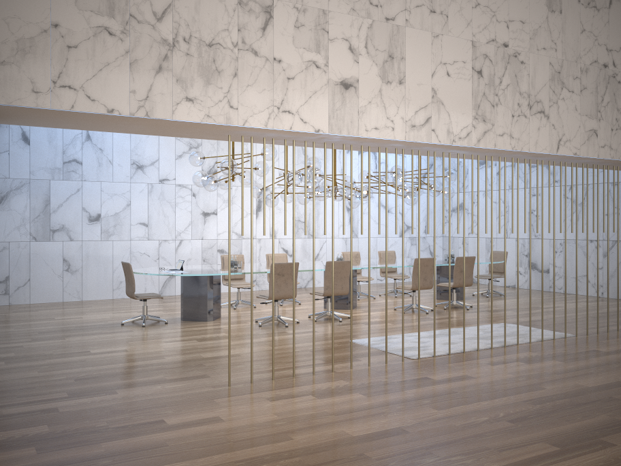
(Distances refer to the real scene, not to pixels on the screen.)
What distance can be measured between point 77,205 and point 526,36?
30.1 ft

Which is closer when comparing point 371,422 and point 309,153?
point 371,422

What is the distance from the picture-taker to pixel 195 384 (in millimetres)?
5953

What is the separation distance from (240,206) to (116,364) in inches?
308

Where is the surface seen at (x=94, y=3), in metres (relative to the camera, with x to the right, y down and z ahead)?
(-1.79, -1.89, 4.95)

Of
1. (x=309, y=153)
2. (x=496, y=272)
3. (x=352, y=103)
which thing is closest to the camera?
(x=352, y=103)

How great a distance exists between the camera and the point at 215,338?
8.40 metres

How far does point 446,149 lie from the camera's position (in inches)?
292

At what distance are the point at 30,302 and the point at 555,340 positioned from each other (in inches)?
382

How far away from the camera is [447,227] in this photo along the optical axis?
57.2 ft

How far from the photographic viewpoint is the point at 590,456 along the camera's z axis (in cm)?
415

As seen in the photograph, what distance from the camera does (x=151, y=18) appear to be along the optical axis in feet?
17.0

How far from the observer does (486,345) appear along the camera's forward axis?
782 cm

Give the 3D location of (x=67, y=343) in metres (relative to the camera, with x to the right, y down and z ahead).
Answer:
(-3.25, 1.47, 8.03)

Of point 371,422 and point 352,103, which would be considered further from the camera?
point 352,103

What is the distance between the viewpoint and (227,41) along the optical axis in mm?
5549

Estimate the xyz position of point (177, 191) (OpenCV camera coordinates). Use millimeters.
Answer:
(-2998, -943, 13538)

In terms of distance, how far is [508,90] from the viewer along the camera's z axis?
24.5 feet

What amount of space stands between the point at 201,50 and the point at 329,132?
151 centimetres

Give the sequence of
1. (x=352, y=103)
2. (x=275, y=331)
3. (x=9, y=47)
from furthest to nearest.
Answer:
(x=275, y=331) → (x=352, y=103) → (x=9, y=47)

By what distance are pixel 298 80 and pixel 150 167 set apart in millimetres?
8039

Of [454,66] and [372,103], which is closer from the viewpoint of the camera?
[372,103]

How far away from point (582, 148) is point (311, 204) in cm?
803
